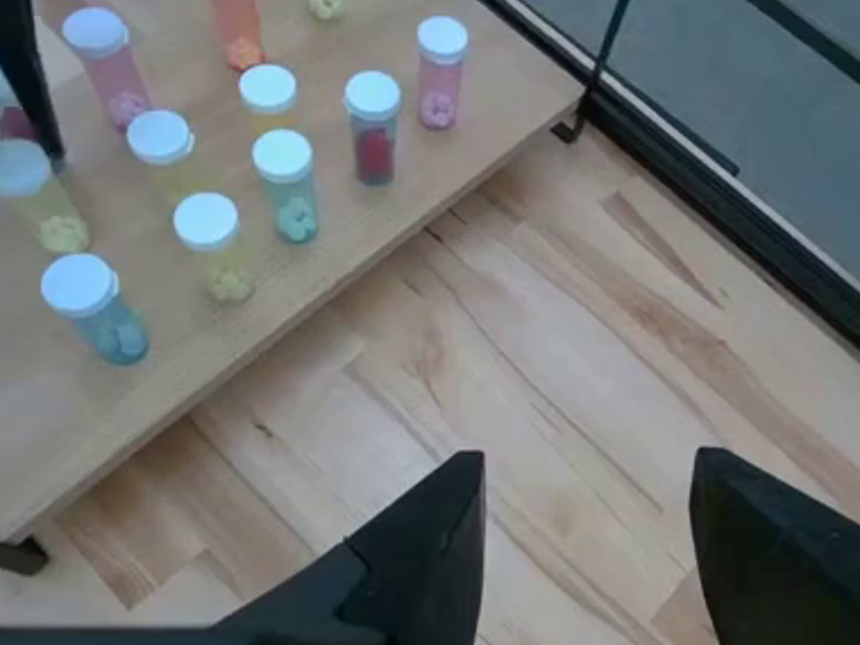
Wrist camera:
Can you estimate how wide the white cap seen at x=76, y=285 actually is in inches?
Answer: 1.0
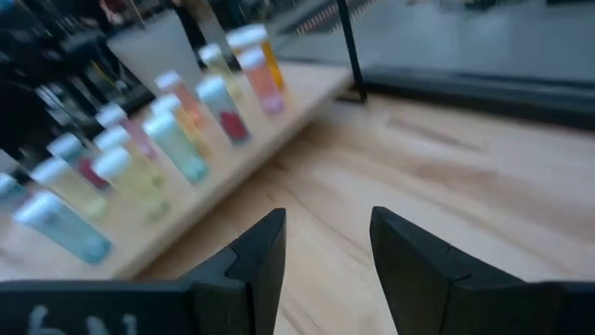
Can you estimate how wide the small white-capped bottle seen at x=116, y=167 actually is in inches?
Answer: 1.0
